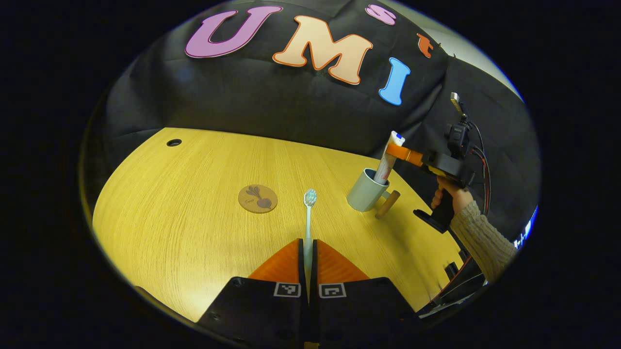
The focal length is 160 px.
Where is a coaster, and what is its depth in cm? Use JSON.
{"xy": [257, 198], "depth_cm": 29.0}
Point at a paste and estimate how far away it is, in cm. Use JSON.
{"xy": [388, 162], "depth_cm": 29.0}
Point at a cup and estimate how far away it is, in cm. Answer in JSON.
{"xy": [364, 193], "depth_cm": 32.9}
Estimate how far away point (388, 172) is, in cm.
30.4
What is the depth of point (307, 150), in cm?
56.0
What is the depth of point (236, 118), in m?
0.45
